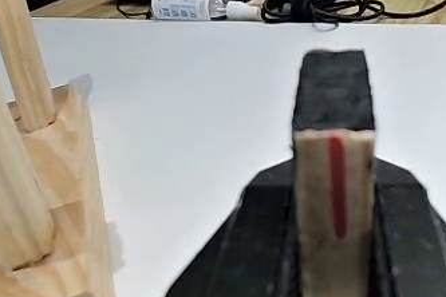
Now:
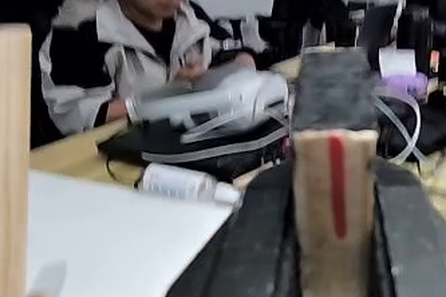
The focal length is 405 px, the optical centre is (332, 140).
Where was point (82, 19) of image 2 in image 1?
out of view
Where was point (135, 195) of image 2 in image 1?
[149, 25]
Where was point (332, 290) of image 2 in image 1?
moved
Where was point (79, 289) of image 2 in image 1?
[107, 90]
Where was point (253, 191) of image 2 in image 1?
on the gripper
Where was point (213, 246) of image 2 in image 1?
on the gripper
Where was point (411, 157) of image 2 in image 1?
out of view
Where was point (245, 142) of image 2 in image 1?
out of view
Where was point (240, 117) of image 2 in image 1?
out of view
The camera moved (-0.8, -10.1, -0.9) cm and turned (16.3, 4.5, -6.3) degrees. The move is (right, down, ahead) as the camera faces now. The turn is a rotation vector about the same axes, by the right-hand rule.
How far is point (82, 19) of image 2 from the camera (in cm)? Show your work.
In image 1: out of view, so can't triangulate
Depth by eye ≈ 99.8 cm
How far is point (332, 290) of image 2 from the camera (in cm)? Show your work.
In image 1: it moved, so can't triangulate
Depth by eye ≈ 7.7 cm
